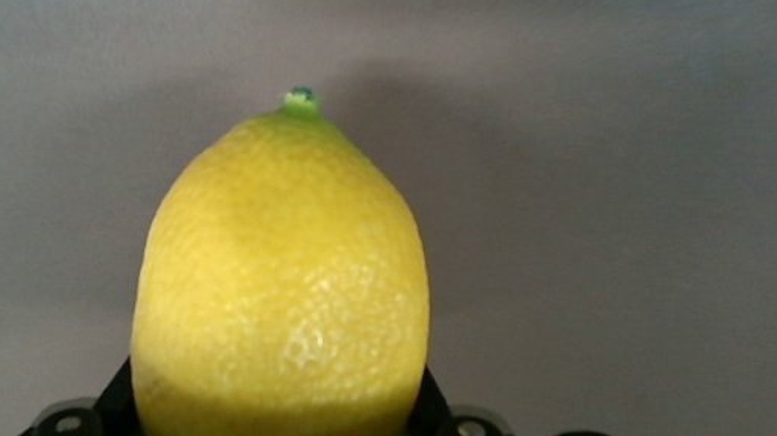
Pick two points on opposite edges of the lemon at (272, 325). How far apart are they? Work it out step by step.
True span ≈ 6.9 cm
Edges: (148, 435), (407, 206)
Span in pixels = √((407 − 148)² + (435 − 206)²) = 346 px
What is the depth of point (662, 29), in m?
0.184
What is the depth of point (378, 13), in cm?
18.5
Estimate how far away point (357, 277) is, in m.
0.107
